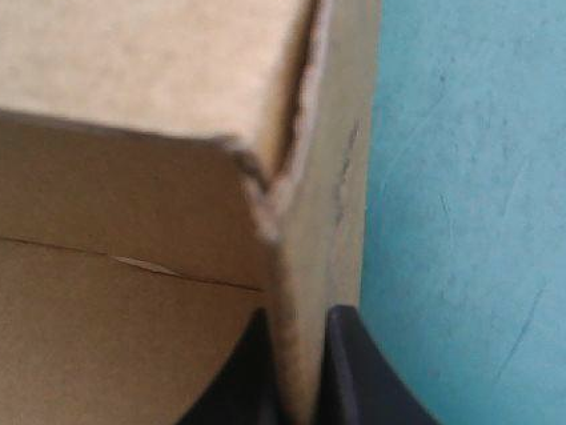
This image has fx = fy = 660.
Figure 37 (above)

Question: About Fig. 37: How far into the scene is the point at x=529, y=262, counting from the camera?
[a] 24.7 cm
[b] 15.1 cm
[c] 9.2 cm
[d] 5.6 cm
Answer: a

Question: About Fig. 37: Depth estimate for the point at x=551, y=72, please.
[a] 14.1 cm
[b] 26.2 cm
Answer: b

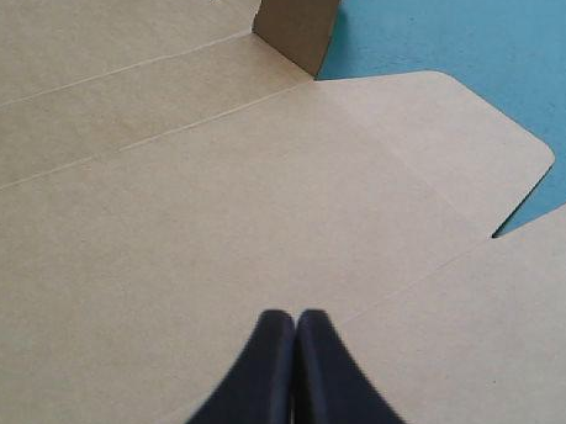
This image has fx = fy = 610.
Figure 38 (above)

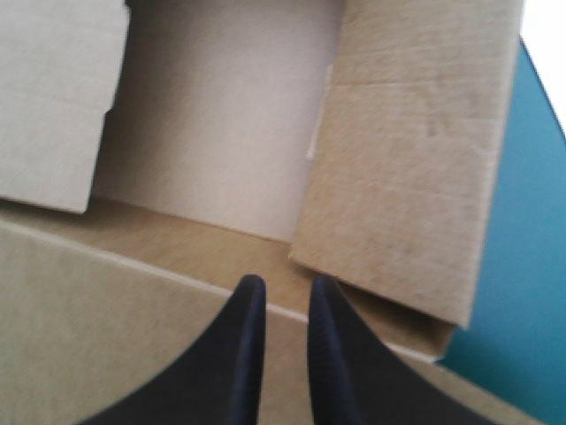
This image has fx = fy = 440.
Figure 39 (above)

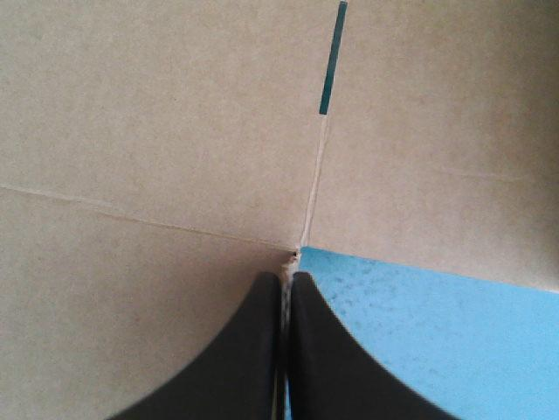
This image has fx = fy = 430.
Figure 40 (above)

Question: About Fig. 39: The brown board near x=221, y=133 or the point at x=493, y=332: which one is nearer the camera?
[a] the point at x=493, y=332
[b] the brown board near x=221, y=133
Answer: a

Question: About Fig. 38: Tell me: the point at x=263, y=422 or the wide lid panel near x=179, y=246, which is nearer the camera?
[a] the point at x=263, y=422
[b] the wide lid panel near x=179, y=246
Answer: a

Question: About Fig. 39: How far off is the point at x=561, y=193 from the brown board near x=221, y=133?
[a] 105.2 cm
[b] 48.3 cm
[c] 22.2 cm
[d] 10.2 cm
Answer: c

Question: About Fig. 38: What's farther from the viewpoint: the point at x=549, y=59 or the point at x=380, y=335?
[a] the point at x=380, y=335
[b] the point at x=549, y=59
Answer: b

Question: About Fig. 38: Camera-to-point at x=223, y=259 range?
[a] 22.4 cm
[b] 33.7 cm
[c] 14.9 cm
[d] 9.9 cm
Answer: b

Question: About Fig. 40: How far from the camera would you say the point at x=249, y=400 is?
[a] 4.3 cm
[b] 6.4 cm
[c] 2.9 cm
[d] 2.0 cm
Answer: b

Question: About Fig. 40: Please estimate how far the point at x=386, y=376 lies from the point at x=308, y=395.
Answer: 1.5 cm.

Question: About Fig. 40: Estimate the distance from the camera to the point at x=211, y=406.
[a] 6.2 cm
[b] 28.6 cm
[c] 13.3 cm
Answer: a

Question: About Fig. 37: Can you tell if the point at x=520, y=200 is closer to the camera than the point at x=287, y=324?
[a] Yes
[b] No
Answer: b

